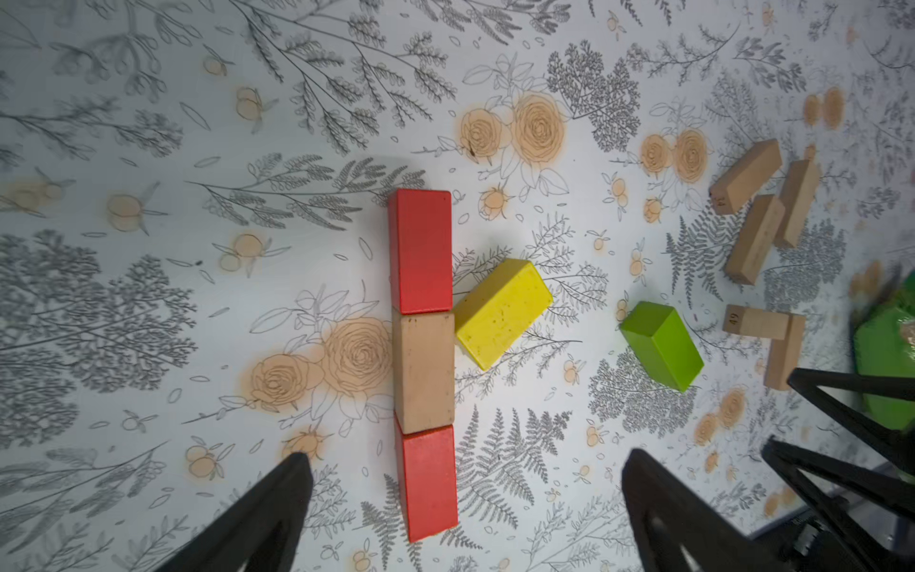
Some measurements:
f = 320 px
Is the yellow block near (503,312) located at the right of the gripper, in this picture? Yes.
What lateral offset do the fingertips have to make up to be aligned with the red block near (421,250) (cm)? left by 2.1
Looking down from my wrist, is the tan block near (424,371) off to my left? Yes.
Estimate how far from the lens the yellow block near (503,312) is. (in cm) 18.1
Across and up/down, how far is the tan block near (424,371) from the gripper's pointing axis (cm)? left by 2.0, then down by 2.6
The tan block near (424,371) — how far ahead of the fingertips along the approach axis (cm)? 6.9
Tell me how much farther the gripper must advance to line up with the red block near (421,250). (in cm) 8.9
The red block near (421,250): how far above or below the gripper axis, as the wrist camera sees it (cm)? up by 2.9
